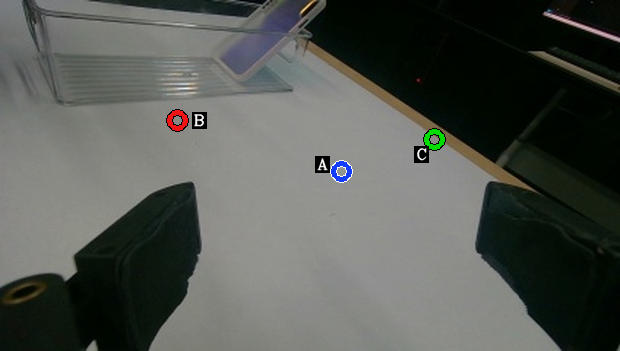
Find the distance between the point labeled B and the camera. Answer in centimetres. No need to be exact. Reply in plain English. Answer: Somewhere near 29 centimeters.
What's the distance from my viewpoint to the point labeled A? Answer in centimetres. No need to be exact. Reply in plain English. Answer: 30 centimeters, roughly.
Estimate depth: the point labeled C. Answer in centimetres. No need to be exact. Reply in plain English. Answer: Somewhere near 43 centimeters.
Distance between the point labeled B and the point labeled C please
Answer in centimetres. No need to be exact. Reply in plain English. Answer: roughly 32 centimeters
